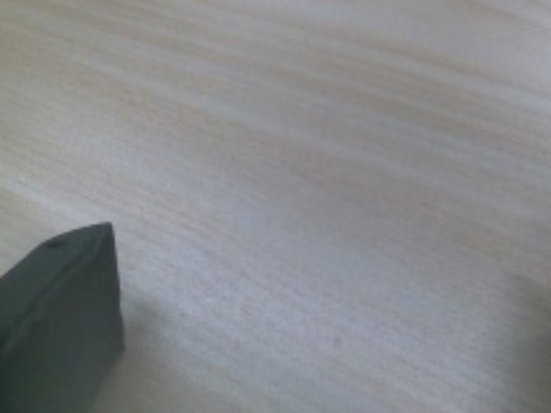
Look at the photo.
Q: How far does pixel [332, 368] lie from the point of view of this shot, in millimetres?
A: 106 millimetres
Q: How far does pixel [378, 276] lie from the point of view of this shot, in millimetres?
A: 115 millimetres
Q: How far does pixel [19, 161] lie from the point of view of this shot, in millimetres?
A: 132 millimetres
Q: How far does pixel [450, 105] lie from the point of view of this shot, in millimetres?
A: 136 millimetres
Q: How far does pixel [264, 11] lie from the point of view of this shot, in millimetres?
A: 152 millimetres
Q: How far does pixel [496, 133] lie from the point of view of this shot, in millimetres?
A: 132 millimetres
